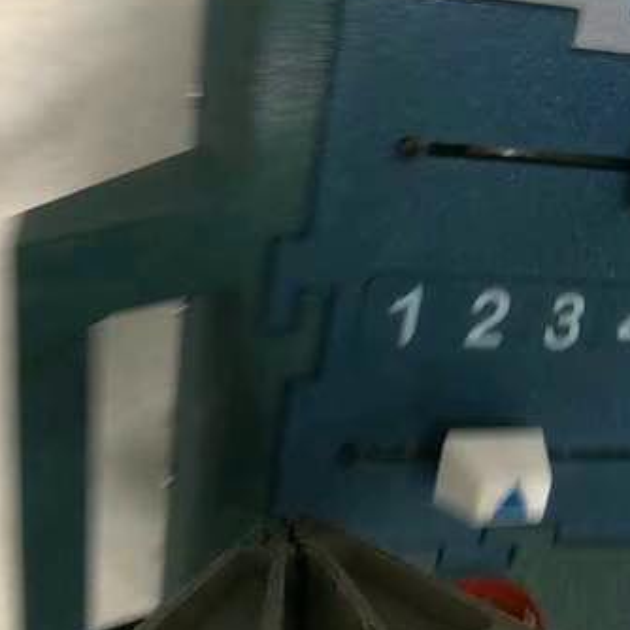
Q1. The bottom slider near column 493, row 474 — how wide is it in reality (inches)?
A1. Just about 0.8 in.

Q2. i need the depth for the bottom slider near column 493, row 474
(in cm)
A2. Looks like 14.0 cm.

